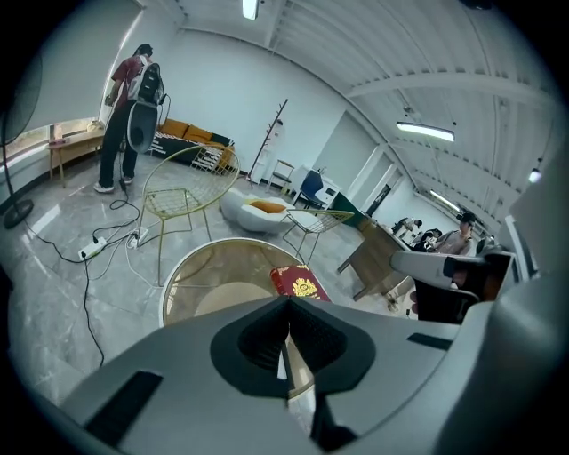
distance from camera to the spot at x=245, y=114?
A: 0.5 m B: 0.8 m C: 2.2 m D: 1.3 m
Answer: C
How much more distant from the viewpoint is the spot at x=251, y=142 than the table at x=190, y=272?
A: 2.1 m B: 1.5 m
Answer: A
how far away is the spot at x=360, y=172 from the camera in this shot
A: 3.5 m B: 6.7 m C: 1.0 m D: 1.8 m
Answer: A
What distance separates the table at x=190, y=272 from the spot at x=348, y=255?
A: 3.9 m B: 7.0 m C: 2.2 m
Answer: C
Let me check the distance from the spot at x=251, y=142 to the spot at x=339, y=227.
A: 1.5 m B: 0.5 m C: 0.9 m D: 2.7 m
Answer: D
Work out whether the spot at x=339, y=227 or the spot at x=390, y=253 is the more distant one.
A: the spot at x=390, y=253 B: the spot at x=339, y=227
Answer: B
